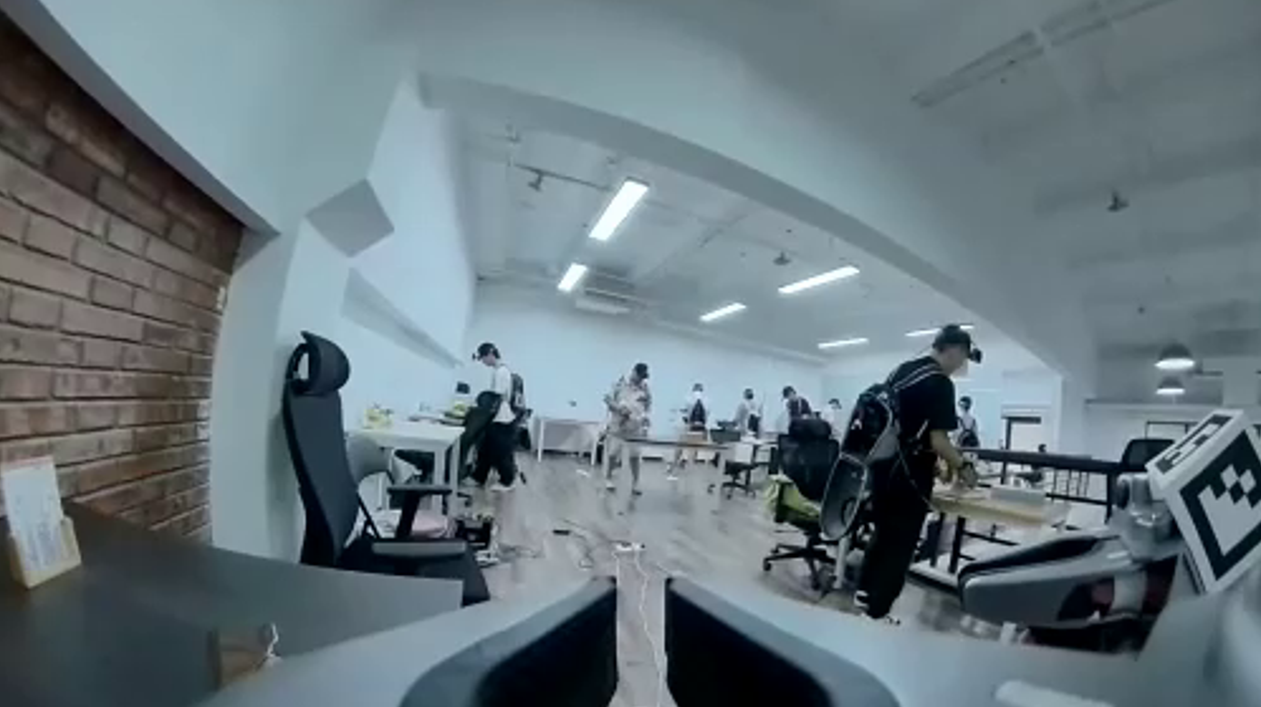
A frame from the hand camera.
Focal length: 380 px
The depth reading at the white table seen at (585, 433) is 488.4 cm.
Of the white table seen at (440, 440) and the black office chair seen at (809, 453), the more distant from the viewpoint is the black office chair.
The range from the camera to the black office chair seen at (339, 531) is 85.9 cm.
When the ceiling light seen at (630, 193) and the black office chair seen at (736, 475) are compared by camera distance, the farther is the black office chair.
